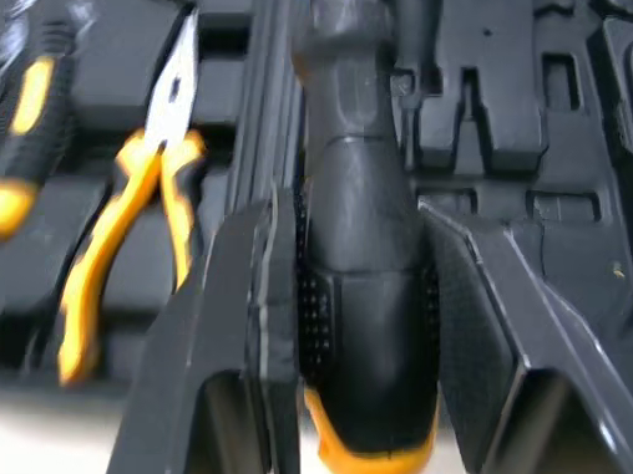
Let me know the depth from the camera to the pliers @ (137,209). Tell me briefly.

Close to 18.7 cm.

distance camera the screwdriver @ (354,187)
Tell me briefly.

Depth: 8.2 cm.

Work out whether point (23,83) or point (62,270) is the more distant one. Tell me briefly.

Point (23,83), by depth.

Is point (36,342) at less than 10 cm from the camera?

no

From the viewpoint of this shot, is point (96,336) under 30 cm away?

yes

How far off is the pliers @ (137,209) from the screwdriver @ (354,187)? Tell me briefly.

approx 12.9 cm

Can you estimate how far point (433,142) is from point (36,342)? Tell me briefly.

Best guess: 16.6 cm.

